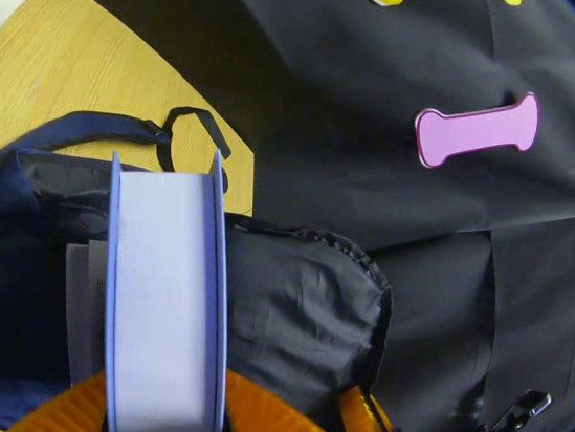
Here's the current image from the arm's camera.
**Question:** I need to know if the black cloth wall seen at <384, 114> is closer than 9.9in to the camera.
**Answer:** no

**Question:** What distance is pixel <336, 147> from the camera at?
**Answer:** about 26.0in

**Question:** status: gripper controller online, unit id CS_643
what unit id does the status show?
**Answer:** it's CS_643

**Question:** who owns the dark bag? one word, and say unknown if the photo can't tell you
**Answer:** unknown

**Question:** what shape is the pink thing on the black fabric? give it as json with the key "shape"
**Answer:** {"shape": "bone"}

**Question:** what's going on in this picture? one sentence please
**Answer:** a thick, pale blue book-like object is held up by orange gripper fingers over a dark bag, with a wooden surface and black fabric around it and a pink bone-shaped piece off to the right.

